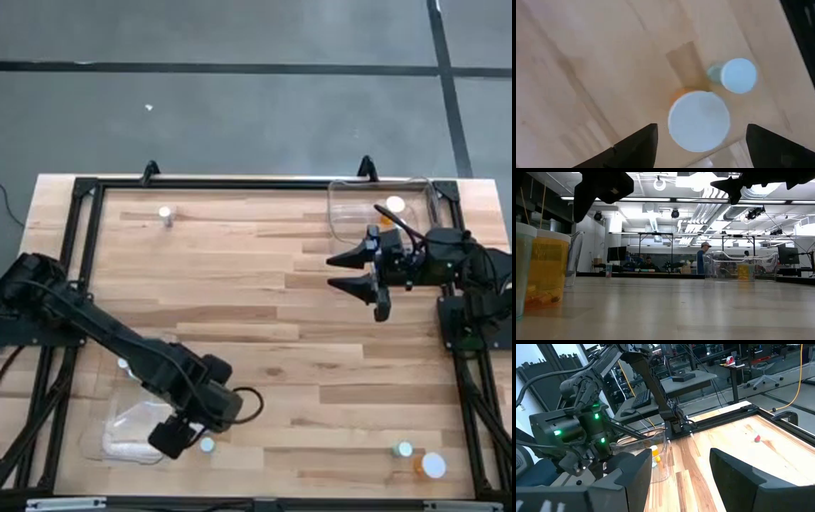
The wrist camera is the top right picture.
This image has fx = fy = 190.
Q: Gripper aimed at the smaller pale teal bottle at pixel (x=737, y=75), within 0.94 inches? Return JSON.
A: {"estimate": false}
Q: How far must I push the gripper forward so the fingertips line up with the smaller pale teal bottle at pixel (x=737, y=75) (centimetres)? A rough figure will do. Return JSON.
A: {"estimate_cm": 4}
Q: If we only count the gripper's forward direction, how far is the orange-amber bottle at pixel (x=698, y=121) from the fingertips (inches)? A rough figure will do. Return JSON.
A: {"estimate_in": 1}
